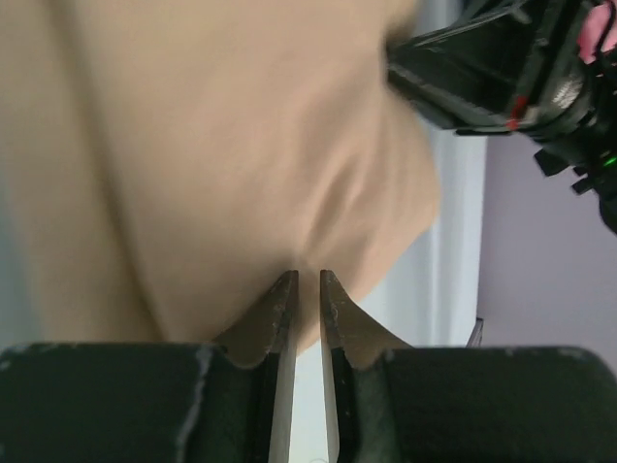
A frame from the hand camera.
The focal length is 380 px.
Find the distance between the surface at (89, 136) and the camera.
~8.5 cm

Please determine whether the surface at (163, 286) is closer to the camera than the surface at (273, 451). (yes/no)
no

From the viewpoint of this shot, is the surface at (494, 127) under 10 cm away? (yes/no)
no

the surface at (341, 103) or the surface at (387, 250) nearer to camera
the surface at (341, 103)

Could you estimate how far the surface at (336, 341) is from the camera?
~8.2 cm

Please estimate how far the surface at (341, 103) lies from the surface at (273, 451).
~13.1 cm

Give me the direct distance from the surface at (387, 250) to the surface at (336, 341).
~12.8 cm

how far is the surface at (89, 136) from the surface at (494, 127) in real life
~23.4 cm

